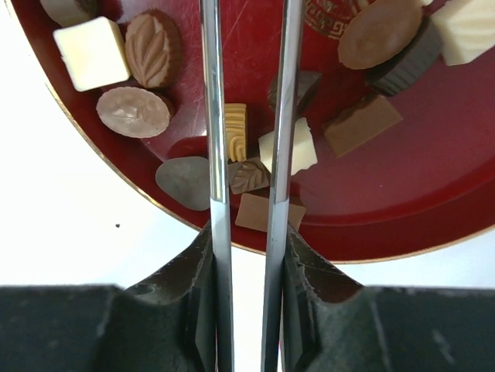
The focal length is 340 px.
**Does hugging the right side of the frame give more or less clearance from the dark red plate at [481, 151] than hugging the left side?**
Less.

**After exchanging the two side halves of this picture, would the right half contain the part of the dark red plate at [481, 151]?**
No.

